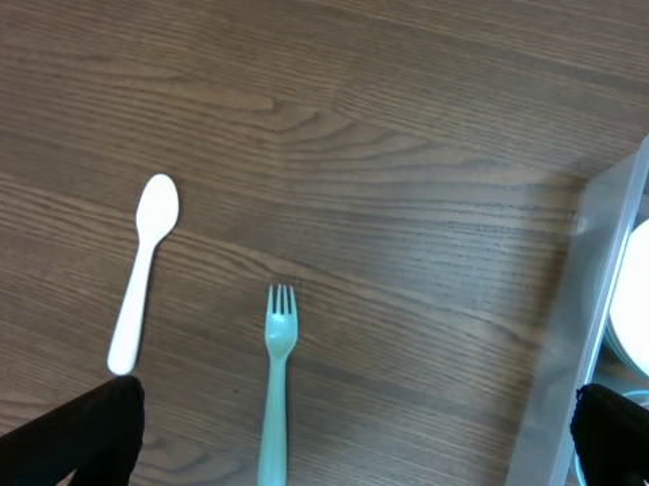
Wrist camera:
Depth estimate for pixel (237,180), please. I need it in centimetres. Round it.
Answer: 36
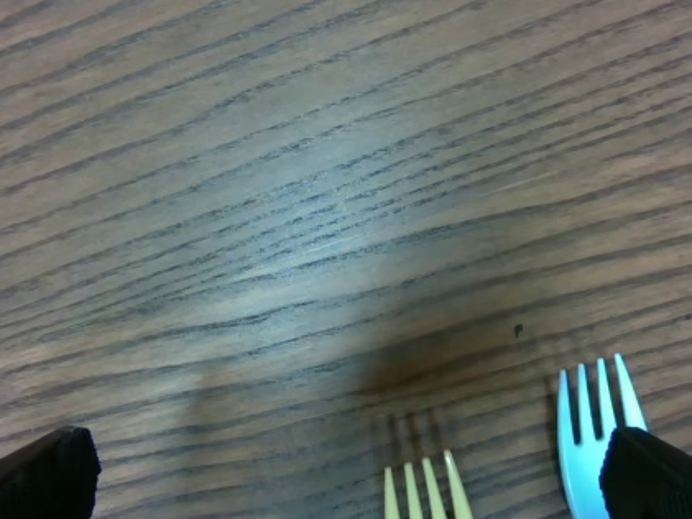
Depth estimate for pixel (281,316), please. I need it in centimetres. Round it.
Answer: 15
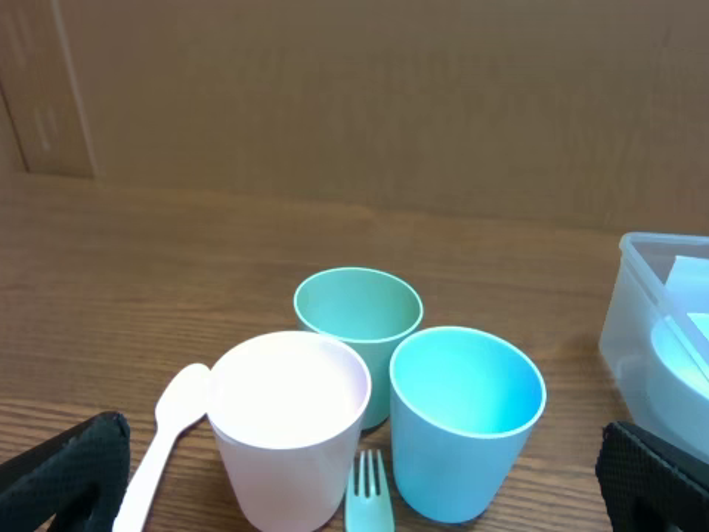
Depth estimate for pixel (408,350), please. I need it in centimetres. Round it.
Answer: 26
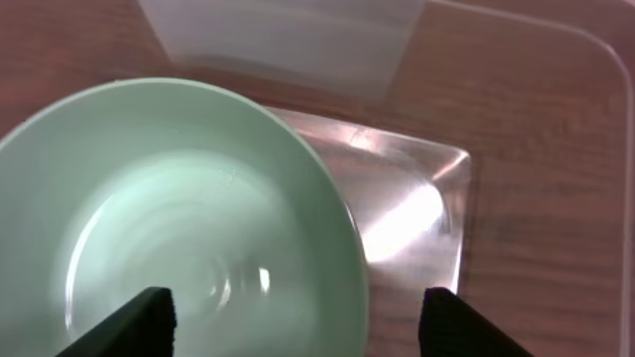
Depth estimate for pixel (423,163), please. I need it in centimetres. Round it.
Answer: 19
